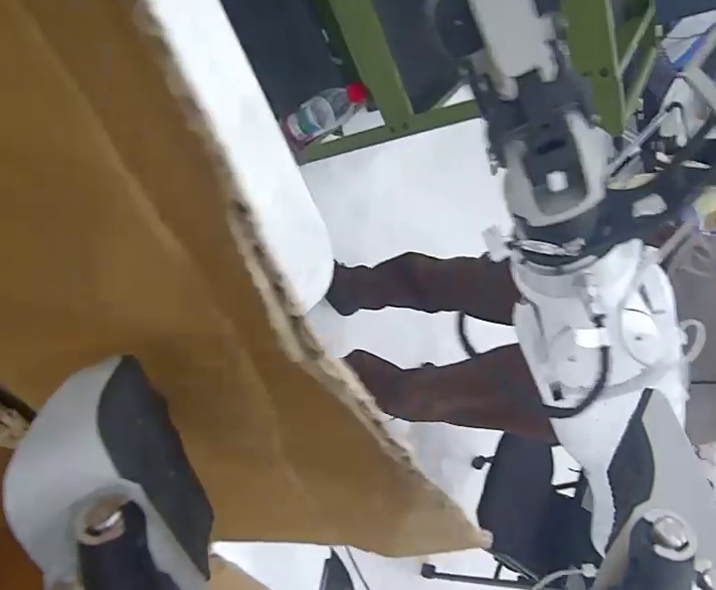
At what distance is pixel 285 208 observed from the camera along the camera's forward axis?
1.448ft

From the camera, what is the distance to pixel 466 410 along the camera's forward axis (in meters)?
0.933

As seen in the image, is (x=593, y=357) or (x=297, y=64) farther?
(x=297, y=64)

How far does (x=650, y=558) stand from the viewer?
67 millimetres

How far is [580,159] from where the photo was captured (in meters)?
0.229

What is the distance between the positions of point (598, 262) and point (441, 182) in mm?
1526

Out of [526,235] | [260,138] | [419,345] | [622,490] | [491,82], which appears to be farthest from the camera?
[419,345]

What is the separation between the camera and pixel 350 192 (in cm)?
140.7

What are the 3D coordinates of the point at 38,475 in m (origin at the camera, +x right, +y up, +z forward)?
(-0.052, -0.029, 0.078)

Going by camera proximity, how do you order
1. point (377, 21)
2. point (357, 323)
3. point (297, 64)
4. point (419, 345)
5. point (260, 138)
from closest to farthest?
point (260, 138) < point (377, 21) < point (297, 64) < point (357, 323) < point (419, 345)

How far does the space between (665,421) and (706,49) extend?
0.742 ft

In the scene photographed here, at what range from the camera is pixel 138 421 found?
0.095 metres

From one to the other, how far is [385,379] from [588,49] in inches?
28.71

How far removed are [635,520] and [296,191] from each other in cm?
41.1

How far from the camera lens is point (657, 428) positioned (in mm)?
95

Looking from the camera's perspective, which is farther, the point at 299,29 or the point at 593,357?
the point at 299,29

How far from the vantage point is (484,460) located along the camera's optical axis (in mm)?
1920

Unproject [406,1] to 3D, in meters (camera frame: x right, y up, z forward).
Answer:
(0.085, 0.502, 0.888)

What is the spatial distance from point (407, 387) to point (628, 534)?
3.245 feet

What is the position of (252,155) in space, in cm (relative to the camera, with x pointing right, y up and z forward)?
(-8.5, 11.2, 41.9)

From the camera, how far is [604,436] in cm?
34.0

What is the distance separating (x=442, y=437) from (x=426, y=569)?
0.486 metres

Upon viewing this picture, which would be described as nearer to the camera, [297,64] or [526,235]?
[526,235]
